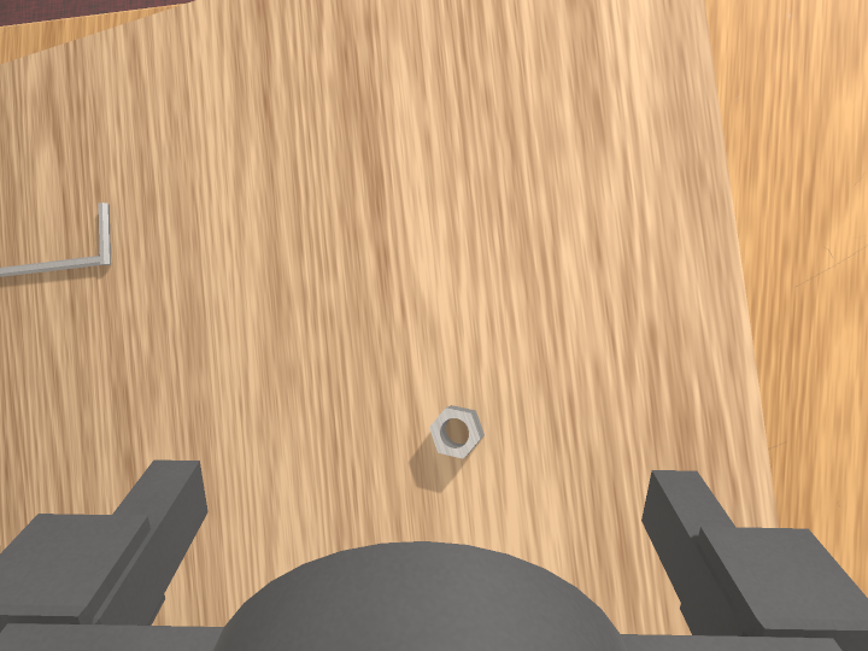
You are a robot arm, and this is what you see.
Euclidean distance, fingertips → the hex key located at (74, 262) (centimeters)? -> 26.5 cm
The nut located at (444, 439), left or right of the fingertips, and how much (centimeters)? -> 0.6 cm to the right
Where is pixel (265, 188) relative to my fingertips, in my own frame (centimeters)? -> 8.0 cm to the left, then 4.0 cm up, then 17.4 cm forward
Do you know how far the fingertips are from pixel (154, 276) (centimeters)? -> 22.4 cm
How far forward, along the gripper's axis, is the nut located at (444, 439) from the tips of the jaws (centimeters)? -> 9.7 cm
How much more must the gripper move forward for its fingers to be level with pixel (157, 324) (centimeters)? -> 16.3 cm
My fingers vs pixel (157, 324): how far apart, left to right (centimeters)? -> 14.0 cm to the left
